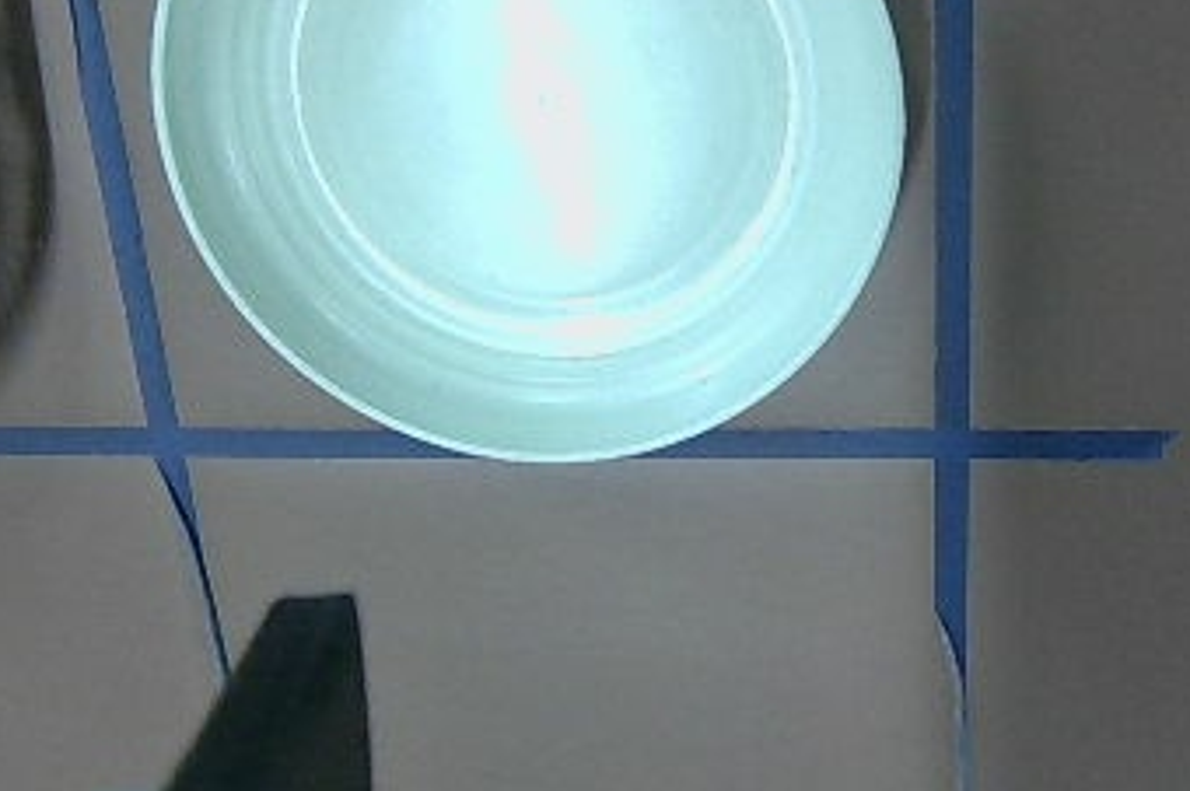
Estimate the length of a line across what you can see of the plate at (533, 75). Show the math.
Physical size ≈ 19.4 cm
Opposite edges: (155, 94), (901, 94)
Apparent size = 901 - 155 = 746 px
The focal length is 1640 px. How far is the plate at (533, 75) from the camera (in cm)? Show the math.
Distance from the camera = focal length × physical size / apparent size = 1640 × 19.4 / 746 = 42.6 cm
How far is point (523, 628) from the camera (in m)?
0.511
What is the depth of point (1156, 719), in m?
0.503
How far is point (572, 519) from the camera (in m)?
0.495
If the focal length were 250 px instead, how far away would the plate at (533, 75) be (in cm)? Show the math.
Distance from the camera = focal length × physical size / apparent size = 250 × 19.4 / 746 = 6.5 cm
